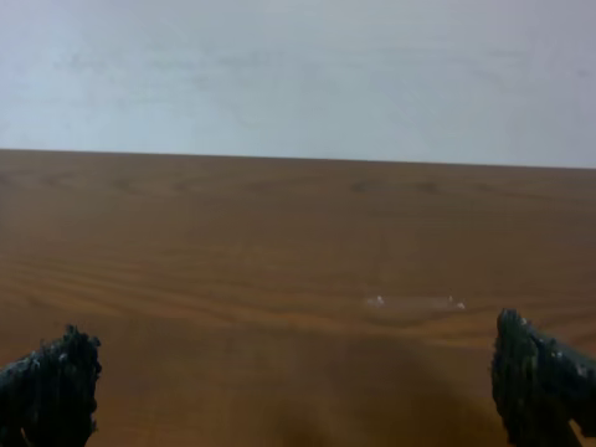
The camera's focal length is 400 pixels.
is point [276, 219] closer than 31 inches to the camera
1. No
2. Yes
2. Yes
is point [417, 188] closer than 40 inches to the camera
1. No
2. Yes
2. Yes
is point [150, 339] closer than 16 inches to the camera
1. No
2. Yes
2. Yes
is point [0, 205] closer than 10 inches to the camera
1. No
2. Yes
1. No
